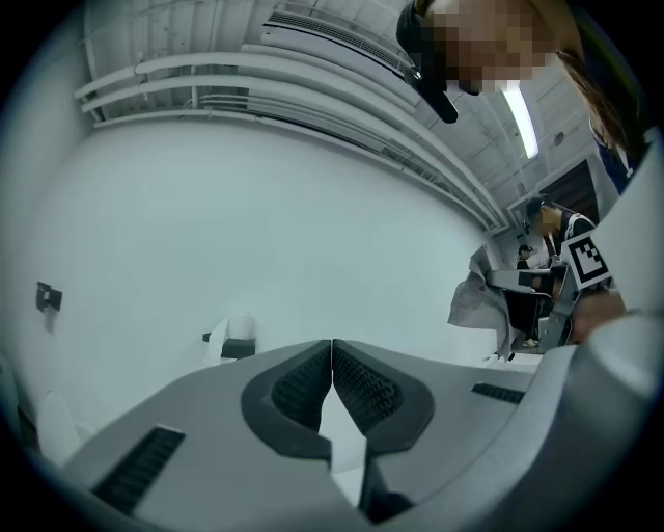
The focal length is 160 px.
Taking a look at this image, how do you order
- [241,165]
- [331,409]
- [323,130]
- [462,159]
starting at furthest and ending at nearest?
[462,159], [323,130], [241,165], [331,409]

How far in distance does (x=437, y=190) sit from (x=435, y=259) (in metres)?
1.27

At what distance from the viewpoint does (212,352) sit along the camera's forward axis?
0.44 metres

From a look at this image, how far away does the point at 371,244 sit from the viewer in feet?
3.28

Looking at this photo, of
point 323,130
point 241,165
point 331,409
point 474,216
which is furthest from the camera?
point 474,216

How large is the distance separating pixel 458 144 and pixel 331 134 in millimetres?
1719

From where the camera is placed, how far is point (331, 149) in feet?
4.05

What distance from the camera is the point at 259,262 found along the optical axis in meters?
0.70

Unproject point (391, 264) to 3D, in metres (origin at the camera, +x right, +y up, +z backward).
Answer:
(0.387, -0.002, -1.008)

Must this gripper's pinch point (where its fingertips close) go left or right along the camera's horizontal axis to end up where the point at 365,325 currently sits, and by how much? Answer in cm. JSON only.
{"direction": "right", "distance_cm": 16.0}

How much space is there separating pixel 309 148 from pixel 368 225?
2.752 ft

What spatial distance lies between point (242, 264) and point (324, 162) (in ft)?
3.26

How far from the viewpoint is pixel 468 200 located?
204.2 centimetres

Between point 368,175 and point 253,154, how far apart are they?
0.96 metres

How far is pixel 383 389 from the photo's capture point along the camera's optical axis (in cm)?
6.0

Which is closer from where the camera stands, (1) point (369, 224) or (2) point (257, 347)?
(2) point (257, 347)

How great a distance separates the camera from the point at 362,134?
1.20m

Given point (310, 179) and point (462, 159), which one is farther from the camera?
point (462, 159)

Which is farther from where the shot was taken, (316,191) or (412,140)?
(412,140)

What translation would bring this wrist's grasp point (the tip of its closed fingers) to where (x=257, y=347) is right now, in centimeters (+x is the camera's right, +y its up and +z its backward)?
(-32.4, -29.5, -46.3)

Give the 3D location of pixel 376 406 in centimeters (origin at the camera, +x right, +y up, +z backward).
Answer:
(2.2, -7.3, -6.2)

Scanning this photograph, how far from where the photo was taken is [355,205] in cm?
107.3

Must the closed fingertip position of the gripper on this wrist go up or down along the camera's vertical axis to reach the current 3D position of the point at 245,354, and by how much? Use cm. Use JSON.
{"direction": "down", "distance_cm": 28.3}

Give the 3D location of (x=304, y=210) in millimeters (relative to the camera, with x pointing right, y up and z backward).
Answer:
(-171, 318, -891)

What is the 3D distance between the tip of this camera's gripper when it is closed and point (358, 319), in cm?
71.8

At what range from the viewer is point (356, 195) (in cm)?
111.7

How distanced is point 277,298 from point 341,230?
0.55 m
